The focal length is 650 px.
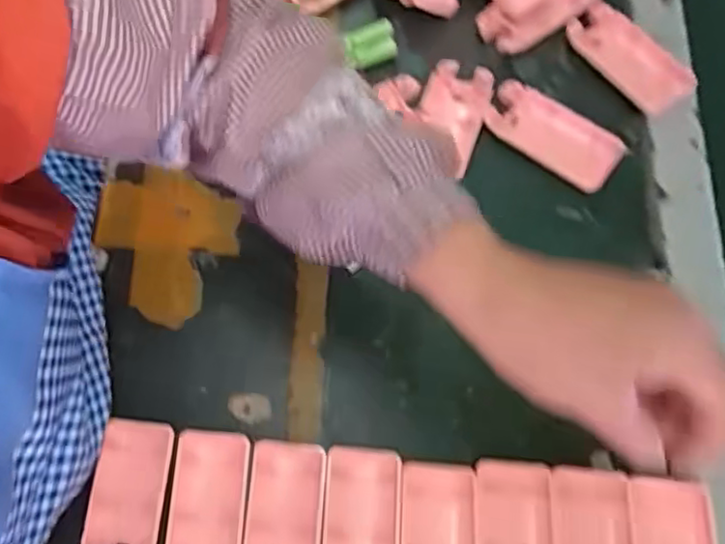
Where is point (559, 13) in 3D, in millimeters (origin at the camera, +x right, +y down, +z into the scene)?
(150, -205, 537)

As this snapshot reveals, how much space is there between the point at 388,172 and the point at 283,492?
0.223 metres

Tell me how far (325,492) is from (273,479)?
3.3 centimetres

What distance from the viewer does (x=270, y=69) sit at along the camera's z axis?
29.7cm

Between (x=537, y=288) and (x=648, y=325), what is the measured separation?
0.139ft

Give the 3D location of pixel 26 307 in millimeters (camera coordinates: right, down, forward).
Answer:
(-138, 15, 248)

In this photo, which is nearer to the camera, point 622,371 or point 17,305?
point 17,305

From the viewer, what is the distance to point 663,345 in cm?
27.3

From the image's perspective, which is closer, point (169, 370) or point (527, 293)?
point (527, 293)

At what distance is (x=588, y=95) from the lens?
0.527 m

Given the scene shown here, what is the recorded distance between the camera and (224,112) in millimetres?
297

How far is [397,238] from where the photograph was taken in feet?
0.935

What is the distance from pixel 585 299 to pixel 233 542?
0.834ft

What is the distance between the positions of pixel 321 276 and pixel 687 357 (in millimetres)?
239

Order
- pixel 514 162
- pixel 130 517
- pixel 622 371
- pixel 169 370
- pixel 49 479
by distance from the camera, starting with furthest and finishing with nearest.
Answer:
pixel 169 370 > pixel 514 162 > pixel 130 517 > pixel 49 479 > pixel 622 371

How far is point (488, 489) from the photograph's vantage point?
40.9 centimetres

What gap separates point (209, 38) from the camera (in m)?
0.284

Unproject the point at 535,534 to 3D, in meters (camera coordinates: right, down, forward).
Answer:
(0.099, 0.157, 0.408)

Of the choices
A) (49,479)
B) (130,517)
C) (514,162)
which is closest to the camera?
(49,479)

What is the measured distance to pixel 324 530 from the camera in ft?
1.303

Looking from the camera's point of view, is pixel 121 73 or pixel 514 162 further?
pixel 514 162

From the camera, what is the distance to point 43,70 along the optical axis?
22.4cm

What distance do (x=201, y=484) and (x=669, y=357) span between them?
0.886 feet
